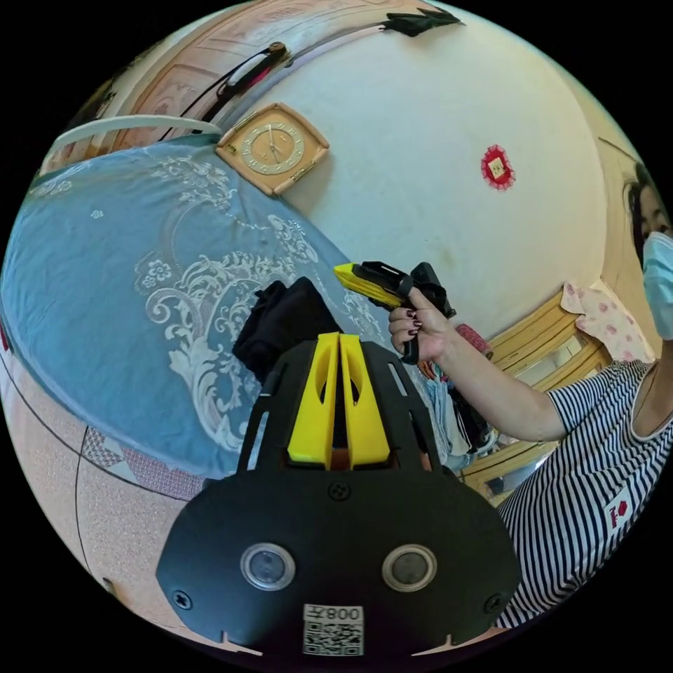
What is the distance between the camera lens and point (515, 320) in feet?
6.288

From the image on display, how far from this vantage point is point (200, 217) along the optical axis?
414 millimetres

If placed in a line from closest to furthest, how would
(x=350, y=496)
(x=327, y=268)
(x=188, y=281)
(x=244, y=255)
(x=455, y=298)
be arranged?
(x=350, y=496), (x=188, y=281), (x=244, y=255), (x=327, y=268), (x=455, y=298)

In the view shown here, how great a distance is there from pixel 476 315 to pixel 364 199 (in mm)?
1651

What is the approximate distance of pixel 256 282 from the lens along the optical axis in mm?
497

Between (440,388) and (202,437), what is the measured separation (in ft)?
4.436

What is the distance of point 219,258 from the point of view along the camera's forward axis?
422 millimetres

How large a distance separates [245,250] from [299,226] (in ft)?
1.868

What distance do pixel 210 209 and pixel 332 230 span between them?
35.96 inches

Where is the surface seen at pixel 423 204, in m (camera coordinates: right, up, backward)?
(0.561, 0.947, -1.080)

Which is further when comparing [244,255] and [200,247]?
[244,255]

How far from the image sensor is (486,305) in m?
1.743

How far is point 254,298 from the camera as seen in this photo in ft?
1.511

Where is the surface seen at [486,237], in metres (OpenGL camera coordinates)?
(1.199, 0.869, -1.212)

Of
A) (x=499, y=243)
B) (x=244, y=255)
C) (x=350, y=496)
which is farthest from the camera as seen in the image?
(x=499, y=243)

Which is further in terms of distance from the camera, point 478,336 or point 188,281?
point 478,336

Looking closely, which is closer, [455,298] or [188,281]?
[188,281]

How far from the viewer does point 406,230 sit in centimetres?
123.6

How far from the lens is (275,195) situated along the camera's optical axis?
35.45 inches

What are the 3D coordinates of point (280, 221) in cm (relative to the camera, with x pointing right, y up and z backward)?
(-28.7, 57.7, -81.0)

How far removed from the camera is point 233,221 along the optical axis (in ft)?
1.737

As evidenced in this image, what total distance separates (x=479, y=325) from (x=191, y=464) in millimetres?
2582

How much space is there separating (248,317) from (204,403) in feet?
0.739
